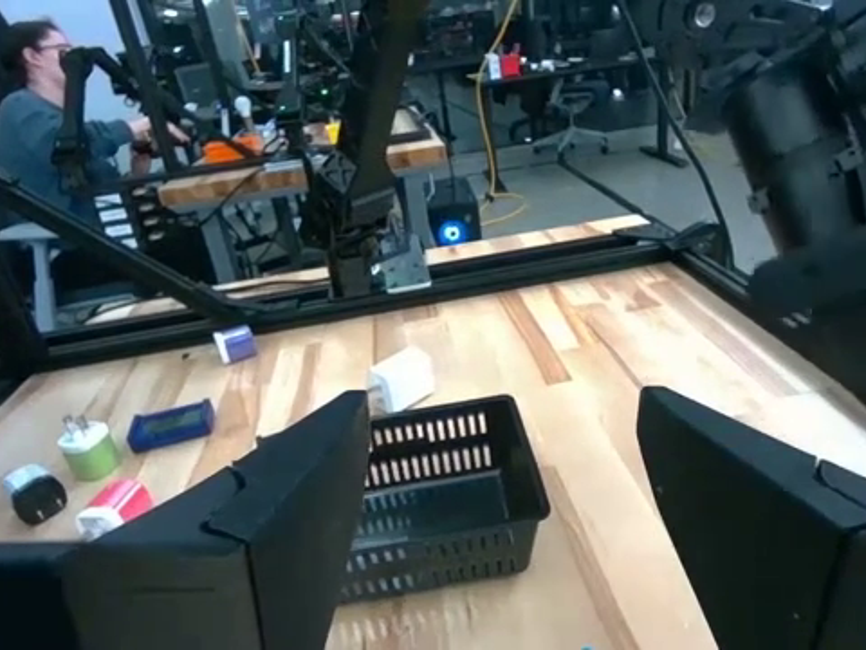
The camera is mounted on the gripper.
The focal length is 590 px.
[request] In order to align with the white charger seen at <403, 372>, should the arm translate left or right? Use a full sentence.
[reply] In the photo, the white charger seen at <403, 372> is found to the left of the gripper.
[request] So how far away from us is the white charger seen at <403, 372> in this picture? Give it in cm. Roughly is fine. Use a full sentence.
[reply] The white charger seen at <403, 372> appears at a camera distance of 47 cm.
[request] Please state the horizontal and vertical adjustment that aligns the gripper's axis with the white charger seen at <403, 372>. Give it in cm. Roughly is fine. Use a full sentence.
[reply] The in-plane displacement from the gripper axis to the white charger seen at <403, 372> amounts to 6 cm left and 15 cm down.
